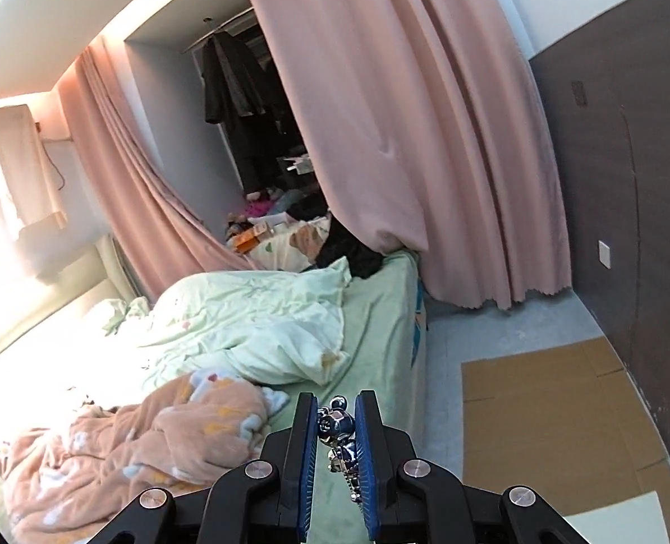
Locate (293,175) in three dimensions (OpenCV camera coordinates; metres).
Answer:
(-0.335, -0.792, 2.732)

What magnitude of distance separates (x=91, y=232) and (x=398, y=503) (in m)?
2.64

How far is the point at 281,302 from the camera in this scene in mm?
1258

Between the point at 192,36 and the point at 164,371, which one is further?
the point at 192,36

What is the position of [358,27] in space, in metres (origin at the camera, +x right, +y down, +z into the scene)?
(0.105, -1.132, 1.298)

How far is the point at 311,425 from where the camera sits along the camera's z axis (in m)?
0.09

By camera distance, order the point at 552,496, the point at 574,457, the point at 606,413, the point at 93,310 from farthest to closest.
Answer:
the point at 93,310, the point at 606,413, the point at 574,457, the point at 552,496

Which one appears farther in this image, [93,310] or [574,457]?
[93,310]

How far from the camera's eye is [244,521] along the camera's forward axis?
5.5 cm

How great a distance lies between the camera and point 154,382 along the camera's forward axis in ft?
3.26

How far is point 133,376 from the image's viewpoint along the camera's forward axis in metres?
1.15

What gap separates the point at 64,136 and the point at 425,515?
2.93 meters

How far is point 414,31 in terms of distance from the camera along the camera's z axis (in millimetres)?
1194

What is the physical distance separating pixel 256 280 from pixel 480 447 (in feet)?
3.96

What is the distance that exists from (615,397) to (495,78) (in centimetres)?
132.3

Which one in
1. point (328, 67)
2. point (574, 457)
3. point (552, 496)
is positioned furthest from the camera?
point (328, 67)

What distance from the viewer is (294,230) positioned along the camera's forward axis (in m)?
1.85

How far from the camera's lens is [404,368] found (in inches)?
34.76

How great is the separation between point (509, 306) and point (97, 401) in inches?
73.23

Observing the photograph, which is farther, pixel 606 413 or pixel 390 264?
pixel 390 264

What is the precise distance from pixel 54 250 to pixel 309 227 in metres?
1.68

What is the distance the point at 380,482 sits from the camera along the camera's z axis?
0.07m

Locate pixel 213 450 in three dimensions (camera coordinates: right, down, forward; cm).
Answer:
(-21.5, 30.7, 52.0)
